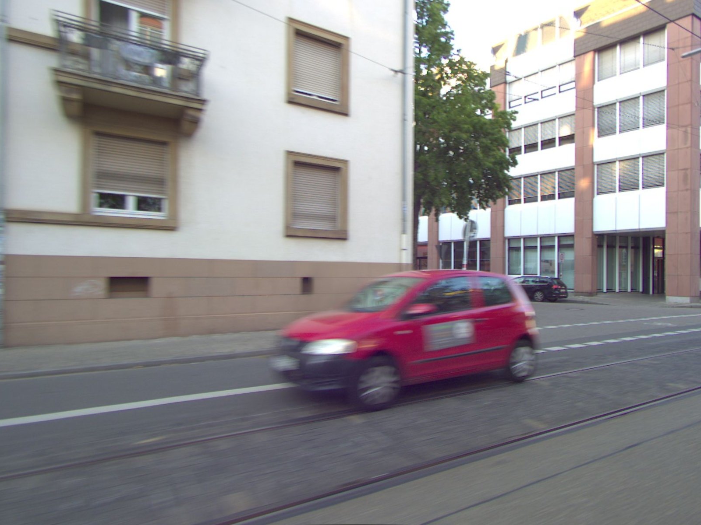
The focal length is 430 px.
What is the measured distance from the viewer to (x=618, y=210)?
24889 millimetres

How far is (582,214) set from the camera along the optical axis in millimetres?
26299

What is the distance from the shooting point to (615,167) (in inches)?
995

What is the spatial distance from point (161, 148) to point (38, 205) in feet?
8.33

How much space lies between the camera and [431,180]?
660 inches

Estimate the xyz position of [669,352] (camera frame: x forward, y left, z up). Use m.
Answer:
(7.62, -5.73, -1.56)

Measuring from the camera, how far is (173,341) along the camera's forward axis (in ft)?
28.4

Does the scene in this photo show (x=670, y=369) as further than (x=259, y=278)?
No

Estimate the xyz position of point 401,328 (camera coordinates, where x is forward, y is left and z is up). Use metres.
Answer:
(4.97, -0.60, -0.73)

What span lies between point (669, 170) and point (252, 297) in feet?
78.3

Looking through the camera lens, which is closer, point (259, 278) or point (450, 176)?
point (259, 278)

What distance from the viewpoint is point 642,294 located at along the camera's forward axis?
81.0 ft

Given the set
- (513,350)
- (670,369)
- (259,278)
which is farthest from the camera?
(259,278)

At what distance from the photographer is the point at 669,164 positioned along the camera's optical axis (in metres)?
22.9

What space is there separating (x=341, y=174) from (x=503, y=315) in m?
6.83

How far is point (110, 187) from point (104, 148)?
0.74m

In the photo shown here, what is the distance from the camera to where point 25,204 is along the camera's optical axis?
818 centimetres

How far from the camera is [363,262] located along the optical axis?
1186 centimetres

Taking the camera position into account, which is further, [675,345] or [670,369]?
[675,345]

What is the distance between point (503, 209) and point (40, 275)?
2827 centimetres

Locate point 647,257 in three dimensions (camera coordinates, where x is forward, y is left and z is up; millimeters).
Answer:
(28100, -19656, 362)

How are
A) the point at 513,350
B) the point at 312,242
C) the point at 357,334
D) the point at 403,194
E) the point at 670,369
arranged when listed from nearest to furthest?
the point at 357,334 → the point at 513,350 → the point at 670,369 → the point at 312,242 → the point at 403,194

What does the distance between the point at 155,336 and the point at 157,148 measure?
3900mm
